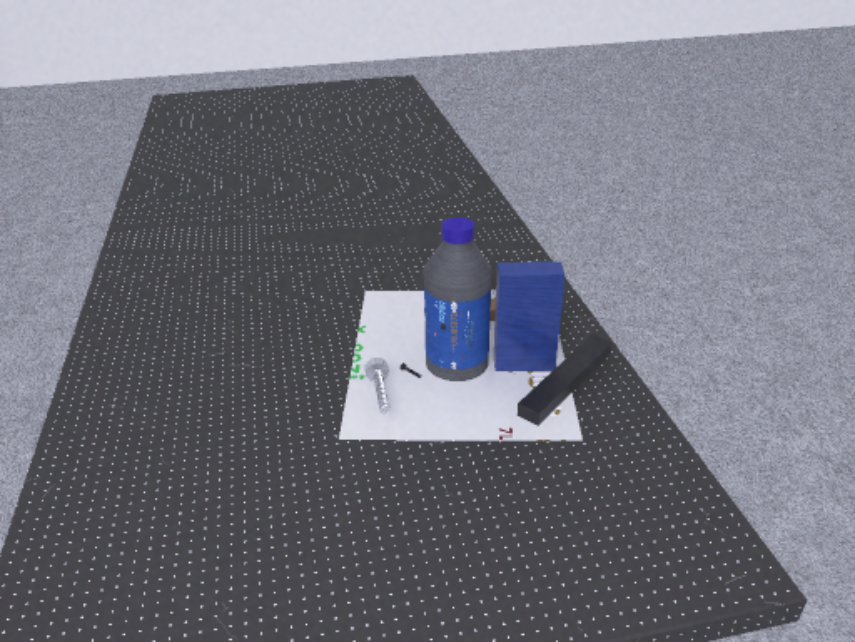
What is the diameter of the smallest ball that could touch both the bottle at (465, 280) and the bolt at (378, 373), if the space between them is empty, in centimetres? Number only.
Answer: 4.1
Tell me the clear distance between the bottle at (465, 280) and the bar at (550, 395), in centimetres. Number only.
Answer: 6.3
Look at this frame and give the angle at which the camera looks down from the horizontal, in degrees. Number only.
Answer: 34
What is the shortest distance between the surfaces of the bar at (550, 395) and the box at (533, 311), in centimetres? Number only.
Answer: 0.7
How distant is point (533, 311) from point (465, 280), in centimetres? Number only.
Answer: 8.1
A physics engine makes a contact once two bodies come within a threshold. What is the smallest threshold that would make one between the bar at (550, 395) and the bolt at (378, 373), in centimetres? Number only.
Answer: 12.0
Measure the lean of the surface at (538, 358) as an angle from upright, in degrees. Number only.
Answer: 0
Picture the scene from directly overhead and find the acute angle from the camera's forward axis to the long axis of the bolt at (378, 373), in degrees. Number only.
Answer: 10
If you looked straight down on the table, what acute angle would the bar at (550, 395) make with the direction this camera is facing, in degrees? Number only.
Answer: 40
